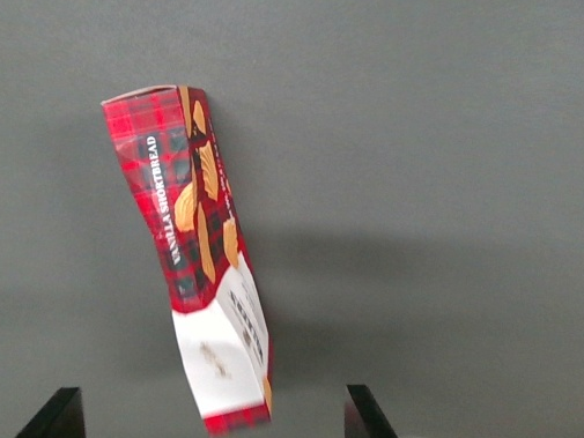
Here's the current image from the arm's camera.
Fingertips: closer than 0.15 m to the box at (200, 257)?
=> yes
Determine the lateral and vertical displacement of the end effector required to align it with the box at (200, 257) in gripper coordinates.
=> left: 0.012 m and up: 0.029 m
